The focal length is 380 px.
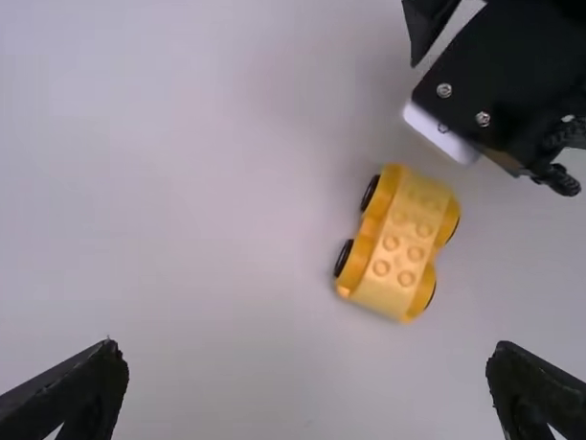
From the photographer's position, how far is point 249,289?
25.2 cm

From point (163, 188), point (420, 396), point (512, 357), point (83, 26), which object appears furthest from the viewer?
point (83, 26)

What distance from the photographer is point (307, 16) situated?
0.964 ft

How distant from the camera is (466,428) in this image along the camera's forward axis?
237 mm

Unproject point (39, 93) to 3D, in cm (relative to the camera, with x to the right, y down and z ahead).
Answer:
(-18.5, -9.2, 27.7)

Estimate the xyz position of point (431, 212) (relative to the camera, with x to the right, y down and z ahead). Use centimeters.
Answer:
(8.4, -0.5, 22.4)

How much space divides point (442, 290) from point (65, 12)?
0.347m

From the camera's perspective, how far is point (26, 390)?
67 millimetres

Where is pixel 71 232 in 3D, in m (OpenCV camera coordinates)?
(-0.151, 0.009, 0.257)

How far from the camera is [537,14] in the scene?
14.0 cm

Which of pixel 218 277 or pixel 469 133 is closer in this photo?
pixel 469 133

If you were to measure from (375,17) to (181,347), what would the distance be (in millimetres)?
284

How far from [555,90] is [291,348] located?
199mm

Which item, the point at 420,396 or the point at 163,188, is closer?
the point at 420,396

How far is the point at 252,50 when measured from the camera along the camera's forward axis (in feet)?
0.941

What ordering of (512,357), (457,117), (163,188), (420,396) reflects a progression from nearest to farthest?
(512,357) → (457,117) → (420,396) → (163,188)

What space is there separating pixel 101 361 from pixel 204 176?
0.635ft

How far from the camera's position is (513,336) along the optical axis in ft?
0.817

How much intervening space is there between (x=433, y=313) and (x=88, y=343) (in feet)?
0.753

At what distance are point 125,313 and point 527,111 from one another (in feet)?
0.823

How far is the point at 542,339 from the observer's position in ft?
0.817

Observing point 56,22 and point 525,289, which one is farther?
point 56,22

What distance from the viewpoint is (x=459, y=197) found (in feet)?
0.878
